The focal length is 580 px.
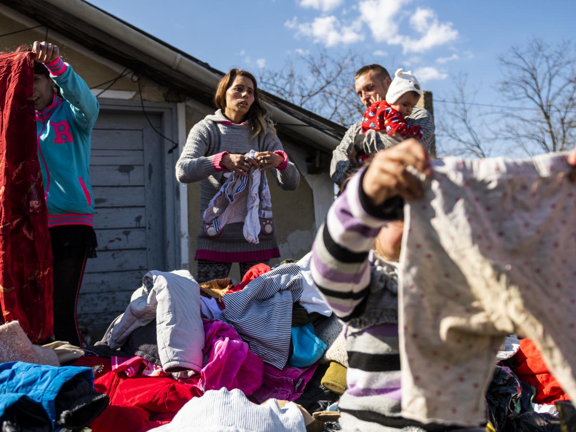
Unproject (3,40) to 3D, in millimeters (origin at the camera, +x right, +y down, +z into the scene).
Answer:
(-2810, -1738, 5568)

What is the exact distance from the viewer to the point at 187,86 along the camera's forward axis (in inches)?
231

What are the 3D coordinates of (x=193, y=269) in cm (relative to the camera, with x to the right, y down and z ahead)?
(-98, 55, 601)

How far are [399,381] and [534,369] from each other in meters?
1.84

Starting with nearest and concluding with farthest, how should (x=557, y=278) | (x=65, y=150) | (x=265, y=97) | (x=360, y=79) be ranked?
(x=557, y=278), (x=65, y=150), (x=360, y=79), (x=265, y=97)

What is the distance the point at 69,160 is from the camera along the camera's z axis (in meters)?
3.31

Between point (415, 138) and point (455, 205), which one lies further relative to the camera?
point (415, 138)

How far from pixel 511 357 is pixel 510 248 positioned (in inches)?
85.7

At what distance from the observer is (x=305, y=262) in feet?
11.6

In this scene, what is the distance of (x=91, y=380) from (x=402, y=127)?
2.18 metres

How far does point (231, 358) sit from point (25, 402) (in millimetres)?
1110

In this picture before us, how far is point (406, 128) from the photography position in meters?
3.44

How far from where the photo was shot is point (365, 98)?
389 cm

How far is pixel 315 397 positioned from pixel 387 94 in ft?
5.85

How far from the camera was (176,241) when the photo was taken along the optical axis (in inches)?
234

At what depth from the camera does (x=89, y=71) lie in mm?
5769

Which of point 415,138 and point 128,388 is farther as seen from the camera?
point 415,138

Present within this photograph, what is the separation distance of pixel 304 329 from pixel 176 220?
305 centimetres

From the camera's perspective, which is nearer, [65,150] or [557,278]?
[557,278]

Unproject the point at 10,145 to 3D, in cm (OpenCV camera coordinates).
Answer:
(-147, -38, 299)

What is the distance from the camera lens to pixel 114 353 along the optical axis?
3.11 meters

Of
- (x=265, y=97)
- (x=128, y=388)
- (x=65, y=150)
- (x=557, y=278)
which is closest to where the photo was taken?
(x=557, y=278)

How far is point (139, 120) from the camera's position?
20.1 ft
